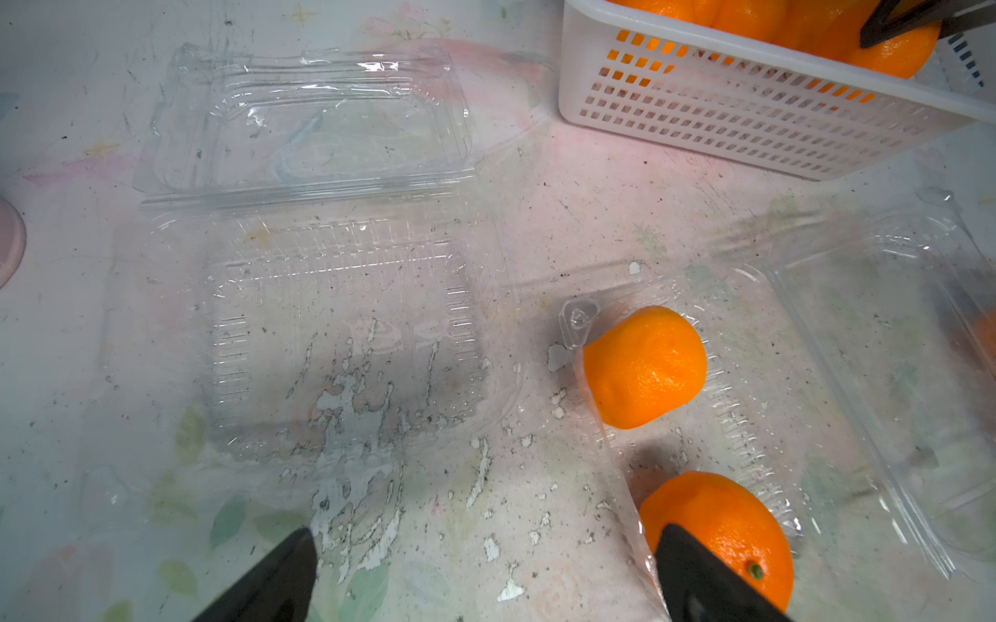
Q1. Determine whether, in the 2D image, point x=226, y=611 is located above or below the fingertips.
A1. below

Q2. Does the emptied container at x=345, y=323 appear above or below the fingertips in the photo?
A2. above

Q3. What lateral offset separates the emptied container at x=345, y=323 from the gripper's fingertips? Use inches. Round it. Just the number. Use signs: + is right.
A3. -4

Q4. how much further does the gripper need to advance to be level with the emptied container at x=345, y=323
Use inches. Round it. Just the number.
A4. 6

